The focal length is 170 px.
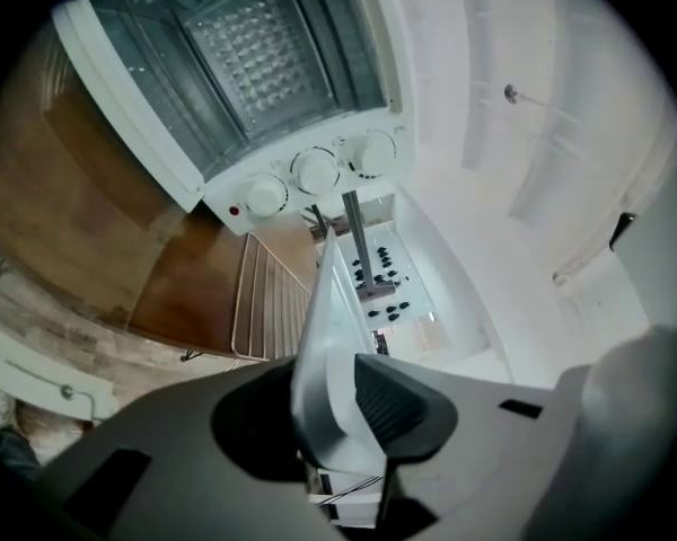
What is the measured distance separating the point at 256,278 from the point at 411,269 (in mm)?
4317

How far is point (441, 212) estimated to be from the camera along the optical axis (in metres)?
2.29

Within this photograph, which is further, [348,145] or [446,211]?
[446,211]

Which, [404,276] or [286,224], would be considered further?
[404,276]

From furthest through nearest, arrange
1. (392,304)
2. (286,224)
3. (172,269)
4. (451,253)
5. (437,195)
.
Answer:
1. (392,304)
2. (437,195)
3. (451,253)
4. (286,224)
5. (172,269)

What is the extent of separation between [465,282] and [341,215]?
2.22 meters

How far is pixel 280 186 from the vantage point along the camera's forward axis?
0.17 metres

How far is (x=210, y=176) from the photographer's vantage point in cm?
15.0

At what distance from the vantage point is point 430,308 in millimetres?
3612

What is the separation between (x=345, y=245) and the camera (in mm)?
4586

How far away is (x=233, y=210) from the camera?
17.4cm

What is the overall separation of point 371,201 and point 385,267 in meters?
1.68

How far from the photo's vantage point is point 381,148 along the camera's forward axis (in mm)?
143

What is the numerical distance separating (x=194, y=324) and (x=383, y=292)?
2035 mm

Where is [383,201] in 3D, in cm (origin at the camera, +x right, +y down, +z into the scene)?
(108.7, -168.5, 391.0)

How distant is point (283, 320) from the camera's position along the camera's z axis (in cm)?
31.2

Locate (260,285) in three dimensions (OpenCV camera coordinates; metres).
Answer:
(-0.132, 0.026, 0.269)

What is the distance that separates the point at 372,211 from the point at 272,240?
13.650ft

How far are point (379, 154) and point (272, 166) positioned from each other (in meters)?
0.11

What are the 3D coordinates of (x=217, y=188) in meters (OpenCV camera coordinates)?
(-0.131, -0.090, 0.150)

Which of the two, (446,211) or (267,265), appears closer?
(267,265)

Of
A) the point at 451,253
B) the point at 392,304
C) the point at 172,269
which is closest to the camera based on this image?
the point at 172,269

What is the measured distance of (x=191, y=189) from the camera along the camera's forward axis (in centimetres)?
13.3
